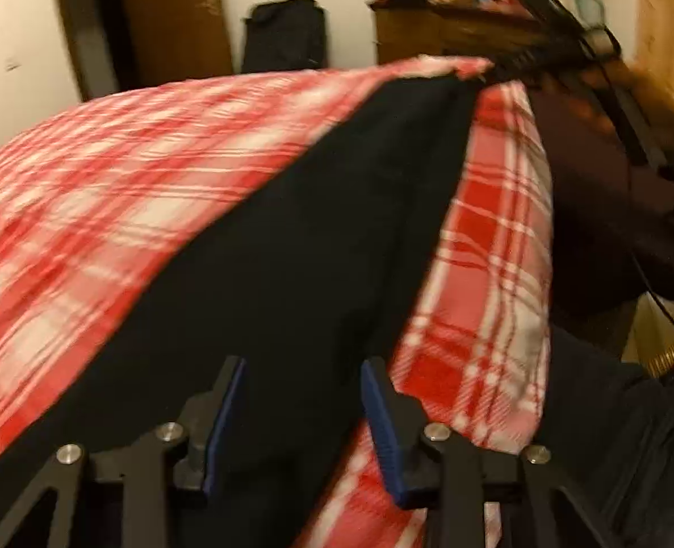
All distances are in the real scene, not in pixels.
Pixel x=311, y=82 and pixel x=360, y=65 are 1760 millimeters apart.
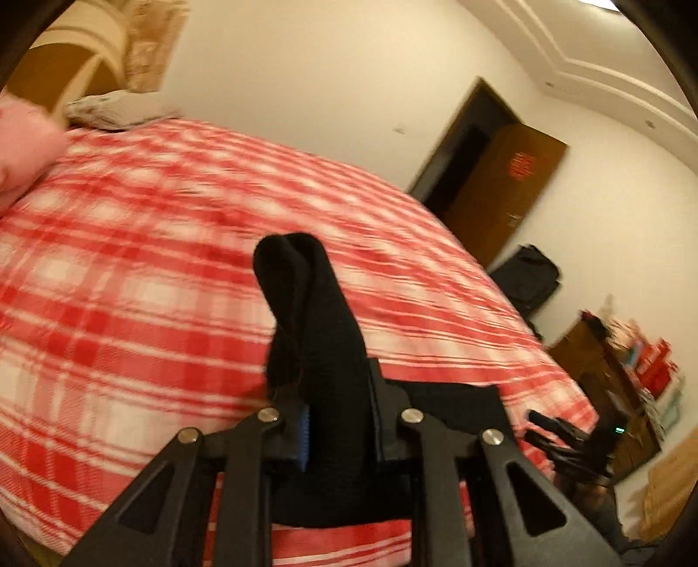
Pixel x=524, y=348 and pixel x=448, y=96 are 2496 millimeters apart.
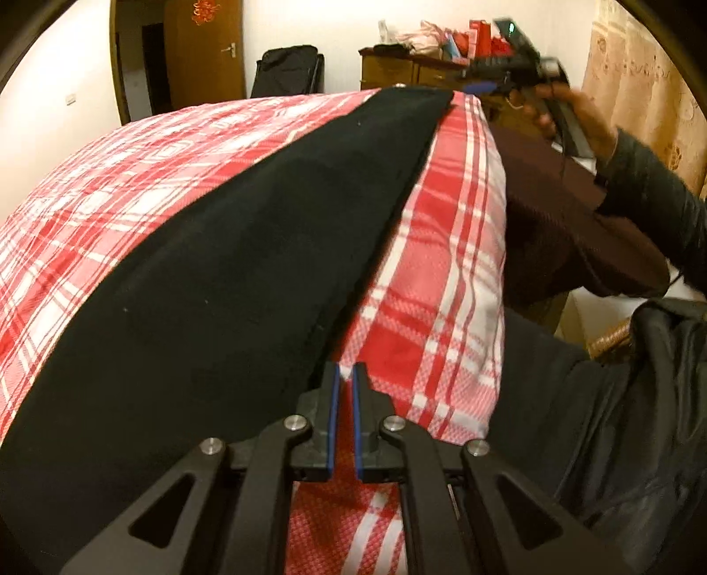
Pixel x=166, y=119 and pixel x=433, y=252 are 938 millimeters apart.
